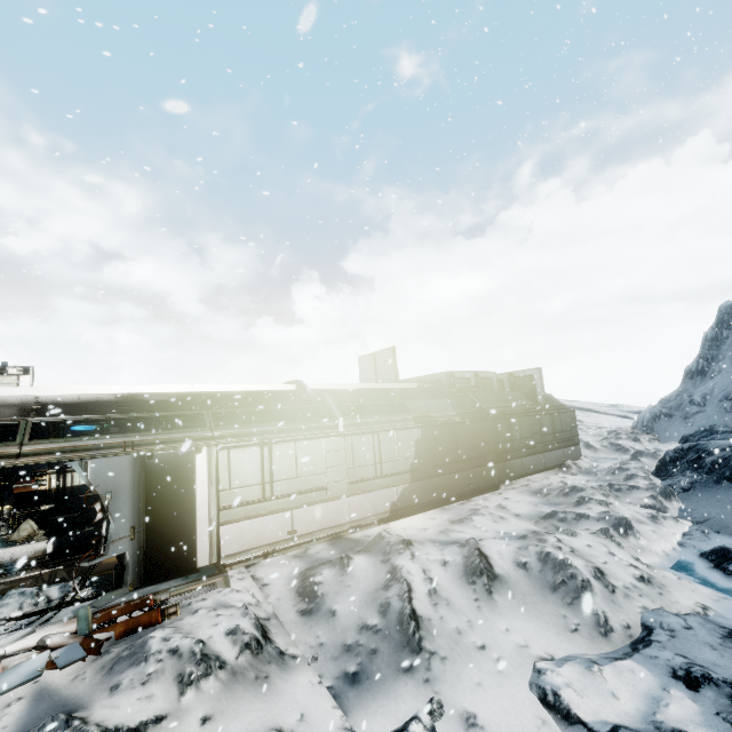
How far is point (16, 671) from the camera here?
5223 mm

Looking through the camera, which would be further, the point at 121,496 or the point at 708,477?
the point at 708,477

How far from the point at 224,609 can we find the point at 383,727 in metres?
3.28

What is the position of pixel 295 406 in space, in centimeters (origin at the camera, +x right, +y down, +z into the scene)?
(-220, 127, 1143)

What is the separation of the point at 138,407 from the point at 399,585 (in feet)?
26.4

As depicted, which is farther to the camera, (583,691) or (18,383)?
(18,383)

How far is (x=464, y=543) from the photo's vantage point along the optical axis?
8727mm

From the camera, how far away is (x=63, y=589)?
7.45 meters

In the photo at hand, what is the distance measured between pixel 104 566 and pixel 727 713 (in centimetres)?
1313

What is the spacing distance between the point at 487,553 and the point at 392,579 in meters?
2.49

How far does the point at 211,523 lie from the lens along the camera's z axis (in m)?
8.65

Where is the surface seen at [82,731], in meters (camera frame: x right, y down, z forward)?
(-3.16, 4.08, 4.09)

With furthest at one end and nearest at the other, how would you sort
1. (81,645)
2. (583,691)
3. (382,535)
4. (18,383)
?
(18,383) → (382,535) → (81,645) → (583,691)

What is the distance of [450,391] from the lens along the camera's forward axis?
1698cm

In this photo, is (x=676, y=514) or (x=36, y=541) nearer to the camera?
(x=36, y=541)

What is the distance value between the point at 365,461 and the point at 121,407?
6931mm

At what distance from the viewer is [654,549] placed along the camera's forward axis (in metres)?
9.93

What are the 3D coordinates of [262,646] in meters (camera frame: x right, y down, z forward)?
(-1.64, 4.44, 5.79)

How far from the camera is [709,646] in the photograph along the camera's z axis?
19.6 feet

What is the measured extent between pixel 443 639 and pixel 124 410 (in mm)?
9180

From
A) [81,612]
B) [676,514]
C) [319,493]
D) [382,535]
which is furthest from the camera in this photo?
[676,514]

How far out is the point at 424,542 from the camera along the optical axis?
369 inches

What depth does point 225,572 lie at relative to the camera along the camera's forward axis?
7.99m
